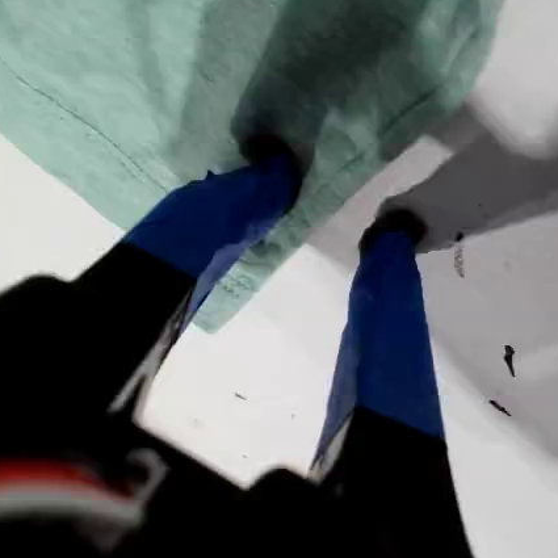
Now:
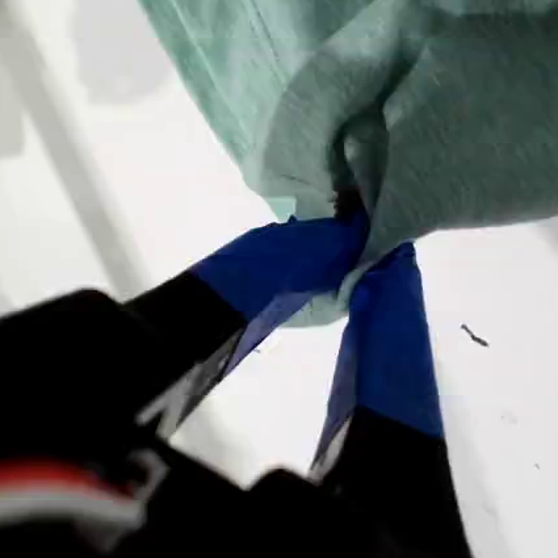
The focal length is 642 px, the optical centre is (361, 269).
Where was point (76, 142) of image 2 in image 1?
out of view
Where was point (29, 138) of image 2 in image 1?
out of view
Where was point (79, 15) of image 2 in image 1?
out of view
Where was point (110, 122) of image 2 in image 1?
out of view
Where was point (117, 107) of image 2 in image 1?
out of view
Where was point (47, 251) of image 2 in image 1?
out of view
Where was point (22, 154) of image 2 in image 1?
out of view
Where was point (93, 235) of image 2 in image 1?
out of view
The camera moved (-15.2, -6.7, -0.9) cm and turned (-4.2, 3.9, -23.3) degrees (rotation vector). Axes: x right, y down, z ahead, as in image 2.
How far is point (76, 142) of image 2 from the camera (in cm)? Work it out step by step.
In image 1: out of view, so can't triangulate
Depth: about 27.4 cm
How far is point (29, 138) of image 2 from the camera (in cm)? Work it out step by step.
In image 1: out of view, so can't triangulate
Depth: about 29.2 cm
